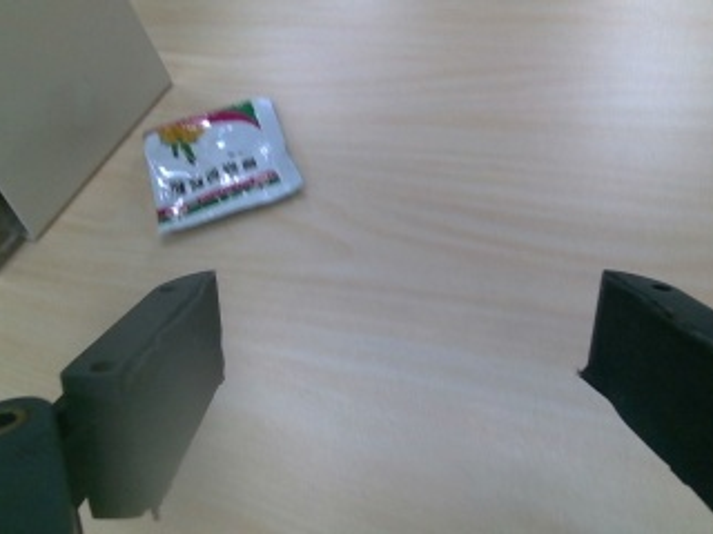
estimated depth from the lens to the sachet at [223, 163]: 23.4cm
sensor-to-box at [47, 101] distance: 22.8cm
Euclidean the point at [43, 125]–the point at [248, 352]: 15.1cm
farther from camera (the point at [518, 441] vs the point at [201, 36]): the point at [201, 36]
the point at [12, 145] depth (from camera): 21.7cm
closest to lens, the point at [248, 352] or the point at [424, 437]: the point at [424, 437]
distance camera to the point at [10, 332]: 21.1cm
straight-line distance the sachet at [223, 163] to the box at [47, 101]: 8.6cm
